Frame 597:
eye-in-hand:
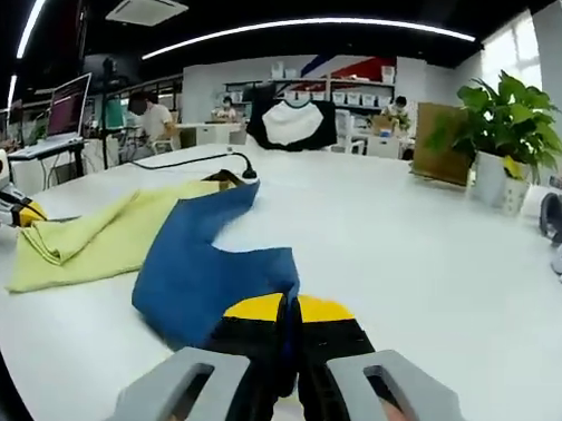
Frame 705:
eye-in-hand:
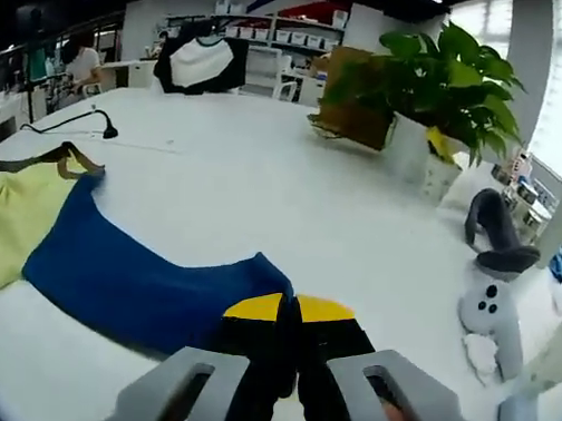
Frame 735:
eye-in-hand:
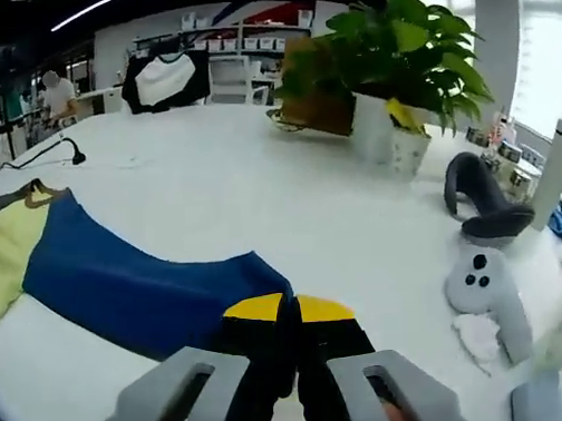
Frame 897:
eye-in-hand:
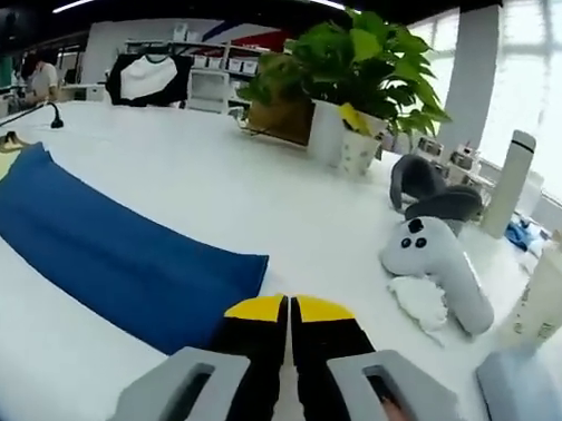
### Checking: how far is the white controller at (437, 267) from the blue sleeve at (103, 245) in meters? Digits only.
0.26

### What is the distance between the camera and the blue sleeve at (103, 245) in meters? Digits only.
0.14

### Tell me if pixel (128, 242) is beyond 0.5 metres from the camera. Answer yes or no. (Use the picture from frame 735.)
no

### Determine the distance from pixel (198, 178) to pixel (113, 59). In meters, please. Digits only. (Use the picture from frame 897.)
6.51

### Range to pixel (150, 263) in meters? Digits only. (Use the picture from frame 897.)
0.14

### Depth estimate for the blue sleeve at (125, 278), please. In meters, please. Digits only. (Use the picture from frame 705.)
0.16

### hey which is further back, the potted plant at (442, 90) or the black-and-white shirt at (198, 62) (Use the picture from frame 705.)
black-and-white shirt

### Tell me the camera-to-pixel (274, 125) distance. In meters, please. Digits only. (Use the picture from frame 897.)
0.64

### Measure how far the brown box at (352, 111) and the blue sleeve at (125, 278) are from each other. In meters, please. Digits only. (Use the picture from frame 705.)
0.61

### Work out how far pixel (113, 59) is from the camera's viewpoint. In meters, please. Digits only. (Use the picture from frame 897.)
3.80

